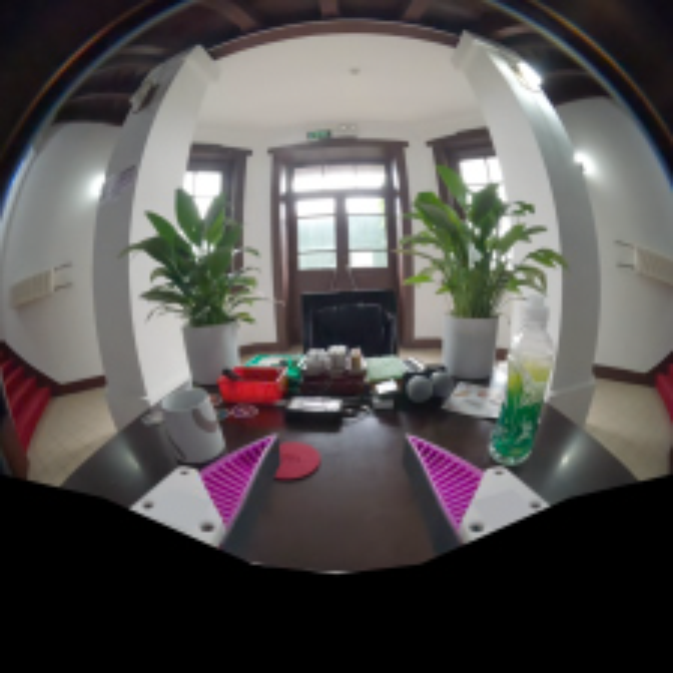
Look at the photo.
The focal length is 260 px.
Identify the one closer to the camera: the spot at pixel (232,410) or the spot at pixel (268,124).
Answer: the spot at pixel (232,410)
From the camera, how far is the spot at pixel (338,157)?
Answer: 323 cm
distance camera the spot at pixel (353,139)
Answer: 286 cm
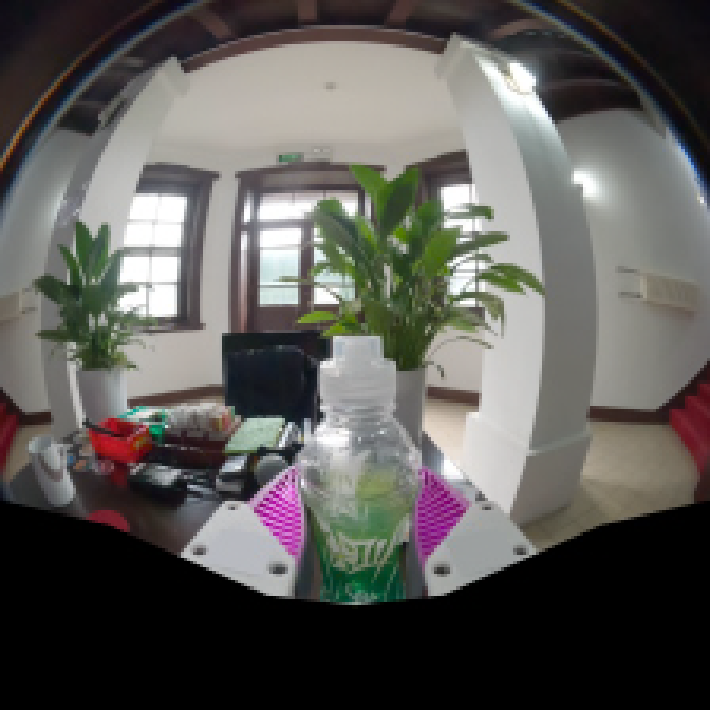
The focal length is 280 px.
Identify the one closer to the camera: the spot at pixel (511,229) or the spot at pixel (489,296).
Answer: the spot at pixel (489,296)
From the camera, how far is the spot at pixel (150,207)?
Answer: 236 cm
distance camera the spot at pixel (461,137)
Answer: 247 cm
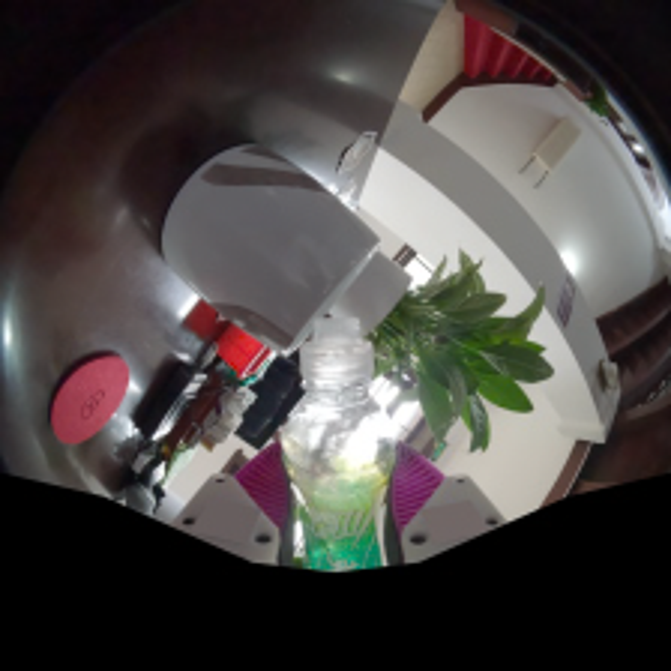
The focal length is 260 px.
Identify the one closer to the camera: the spot at pixel (423,441) or the spot at pixel (280,256).
Answer: the spot at pixel (280,256)
From the camera, how far is the spot at pixel (223,136)?
Answer: 9 cm
distance camera the spot at pixel (136,265)
Answer: 10 cm
